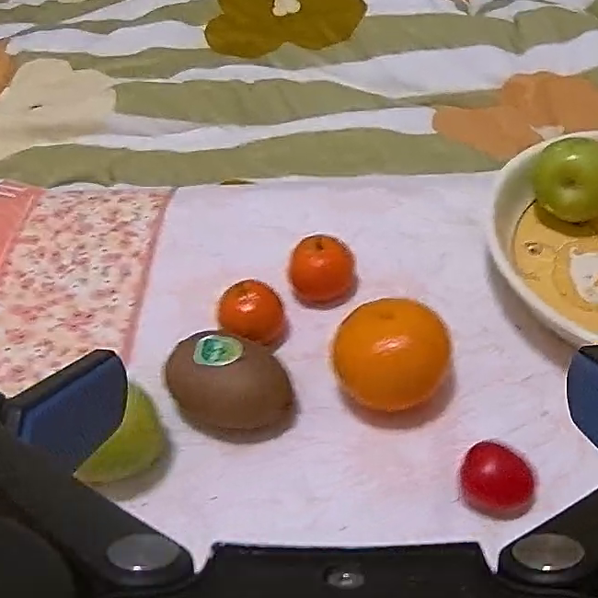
which one is shorter in length in real life, the kiwi at column 229, row 382 or the loose red fruit at column 498, row 477?
(a) the kiwi
(b) the loose red fruit
b
For the pink cloth at column 229, row 224, the stationary target, which direction must the loose red fruit at column 498, row 477 be moved horizontally in the image?
(a) left
(b) right
a
Is the loose red fruit at column 498, row 477 closer to the camera or farther from it than the pink cloth at column 229, row 224?
(a) farther
(b) closer
b
Where the loose red fruit at column 498, row 477 is the reference, is the kiwi at column 229, row 382 right or left of it in the photo?
(a) right
(b) left
b
Toward the loose red fruit at column 498, row 477 in the image: is the pink cloth at column 229, row 224 moved up or down?
(a) down
(b) up
a
